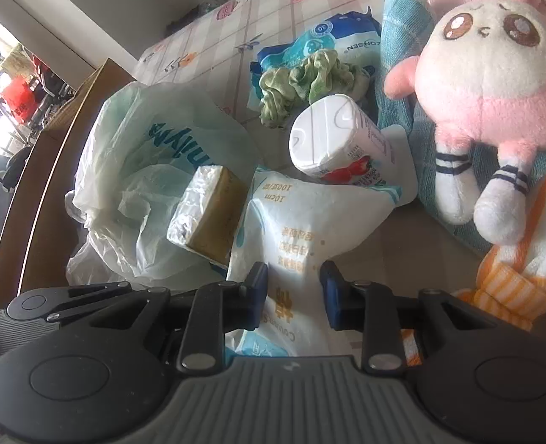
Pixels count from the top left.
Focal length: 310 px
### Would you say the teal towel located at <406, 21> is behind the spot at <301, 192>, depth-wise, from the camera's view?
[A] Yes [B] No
[A] Yes

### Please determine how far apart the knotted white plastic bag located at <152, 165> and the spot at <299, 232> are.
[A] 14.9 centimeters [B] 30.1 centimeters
[A] 14.9 centimeters

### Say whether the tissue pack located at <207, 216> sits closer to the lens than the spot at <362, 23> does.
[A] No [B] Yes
[B] Yes

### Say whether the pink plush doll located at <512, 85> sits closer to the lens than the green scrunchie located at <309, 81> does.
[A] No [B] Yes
[B] Yes

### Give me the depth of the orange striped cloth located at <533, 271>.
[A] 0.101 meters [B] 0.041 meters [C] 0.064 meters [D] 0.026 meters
[A] 0.101 meters

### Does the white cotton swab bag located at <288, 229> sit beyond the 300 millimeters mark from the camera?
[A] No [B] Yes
[A] No

